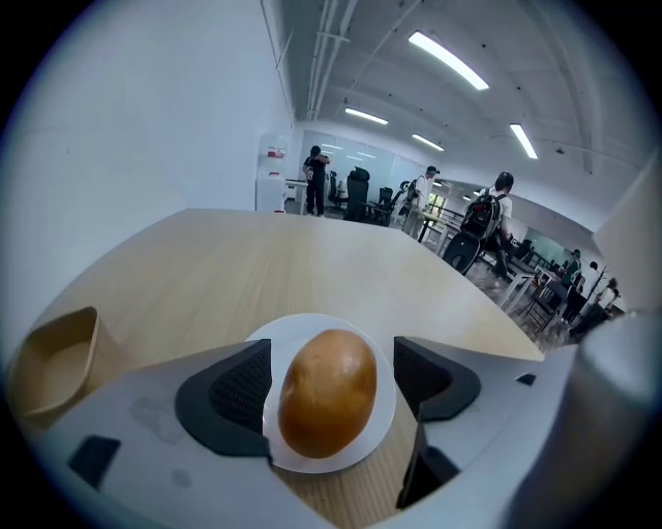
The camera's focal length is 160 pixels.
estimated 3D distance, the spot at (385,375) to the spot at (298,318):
10.3 cm
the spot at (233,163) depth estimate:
83.1 cm
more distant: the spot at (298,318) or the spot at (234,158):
the spot at (234,158)
